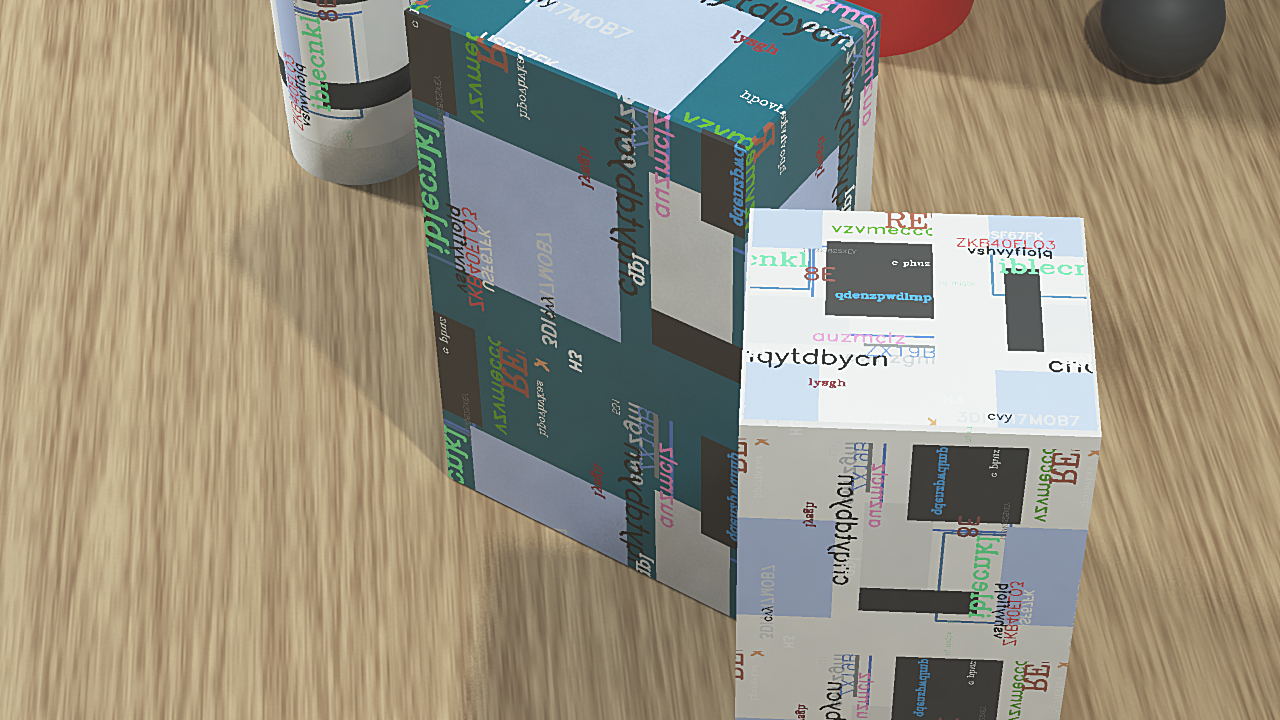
Operator: Pick the nearer of pixel column 657, row 213 and pixel column 416, row 219.
Robot: pixel column 657, row 213
Operator: How far away from the viewer does the box seen at column 621, row 244 sit? Report lengths in centimetres.
Robot: 64.5
Operator: Figure out whether pixel column 286, row 27 or pixel column 854, row 248 is nearer the camera.
Robot: pixel column 854, row 248
